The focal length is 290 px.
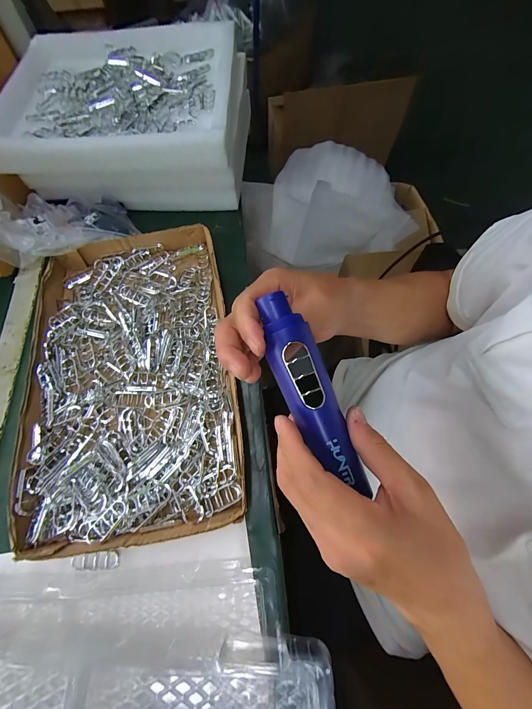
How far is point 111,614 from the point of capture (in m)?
0.288

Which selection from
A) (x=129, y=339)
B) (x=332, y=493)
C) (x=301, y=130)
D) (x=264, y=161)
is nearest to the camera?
(x=332, y=493)

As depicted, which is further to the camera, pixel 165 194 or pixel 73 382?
pixel 165 194

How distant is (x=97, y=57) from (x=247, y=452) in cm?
72.6

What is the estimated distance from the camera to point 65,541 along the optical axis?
304mm

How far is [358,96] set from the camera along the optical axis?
1.266 metres

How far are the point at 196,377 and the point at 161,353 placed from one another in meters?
0.063

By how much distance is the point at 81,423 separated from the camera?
0.357 m

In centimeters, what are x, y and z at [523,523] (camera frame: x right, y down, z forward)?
(20.1, 13.3, 23.3)

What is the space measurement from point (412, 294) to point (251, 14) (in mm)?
1940

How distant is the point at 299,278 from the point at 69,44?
65.5 centimetres

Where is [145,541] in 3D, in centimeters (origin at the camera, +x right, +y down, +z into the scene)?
(-12.7, 19.3, 28.6)

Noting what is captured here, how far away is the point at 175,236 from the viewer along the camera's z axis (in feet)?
1.533

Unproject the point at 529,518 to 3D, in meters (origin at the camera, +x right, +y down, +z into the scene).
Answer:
(0.204, 0.129, 0.232)

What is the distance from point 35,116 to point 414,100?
135.9 centimetres

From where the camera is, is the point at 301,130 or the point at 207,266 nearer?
the point at 207,266

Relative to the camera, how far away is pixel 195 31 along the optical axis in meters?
0.503

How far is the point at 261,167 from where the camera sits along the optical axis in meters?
1.707

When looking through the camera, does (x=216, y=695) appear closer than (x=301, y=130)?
Yes

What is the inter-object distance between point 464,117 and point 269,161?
3.032ft

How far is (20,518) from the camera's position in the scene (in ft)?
0.989

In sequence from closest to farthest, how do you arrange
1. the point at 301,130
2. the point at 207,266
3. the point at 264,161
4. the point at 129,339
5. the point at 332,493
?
the point at 332,493, the point at 129,339, the point at 207,266, the point at 301,130, the point at 264,161

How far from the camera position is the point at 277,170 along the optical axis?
1753mm
